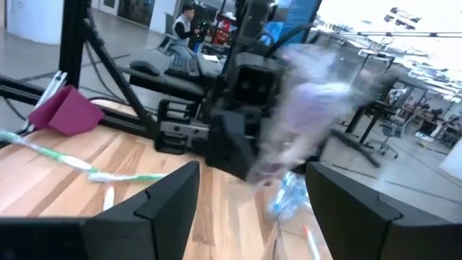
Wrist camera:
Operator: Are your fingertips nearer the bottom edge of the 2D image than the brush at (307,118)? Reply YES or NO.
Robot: YES
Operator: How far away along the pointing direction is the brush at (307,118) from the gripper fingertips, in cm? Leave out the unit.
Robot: 0.7
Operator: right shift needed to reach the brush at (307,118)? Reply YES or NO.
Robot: YES
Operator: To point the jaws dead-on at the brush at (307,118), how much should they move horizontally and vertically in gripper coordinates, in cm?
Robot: 2.4 to the right / 2.3 up
